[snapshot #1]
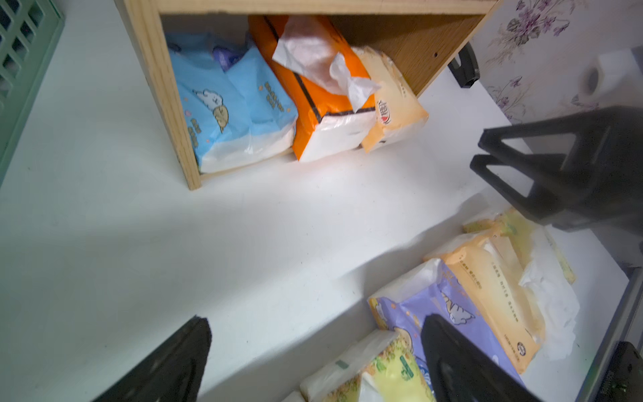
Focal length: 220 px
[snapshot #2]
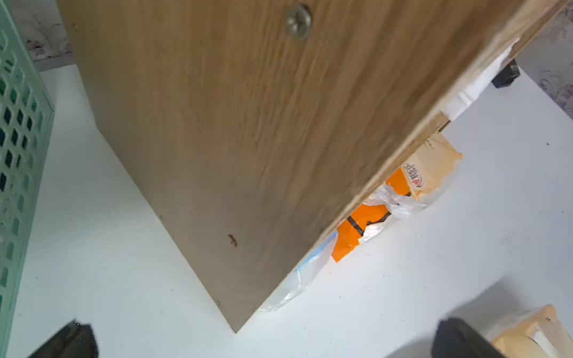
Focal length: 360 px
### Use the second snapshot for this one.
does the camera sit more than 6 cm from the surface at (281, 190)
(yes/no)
yes

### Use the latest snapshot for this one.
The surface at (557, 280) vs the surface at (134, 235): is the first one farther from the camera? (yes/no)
yes

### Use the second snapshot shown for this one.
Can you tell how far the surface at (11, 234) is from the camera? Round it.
Its depth is about 31 cm.

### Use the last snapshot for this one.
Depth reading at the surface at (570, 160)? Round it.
57 cm from the camera.

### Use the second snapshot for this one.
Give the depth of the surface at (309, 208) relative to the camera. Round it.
The surface at (309, 208) sits about 13 cm away.

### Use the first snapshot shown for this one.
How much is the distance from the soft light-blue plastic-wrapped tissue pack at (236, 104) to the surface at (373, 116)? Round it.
It's about 14 cm.

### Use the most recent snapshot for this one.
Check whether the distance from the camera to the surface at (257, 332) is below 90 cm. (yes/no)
yes

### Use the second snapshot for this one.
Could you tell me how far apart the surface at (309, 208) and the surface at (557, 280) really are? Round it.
Approximately 47 cm.

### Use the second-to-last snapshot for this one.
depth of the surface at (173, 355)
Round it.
About 7 cm from the camera.

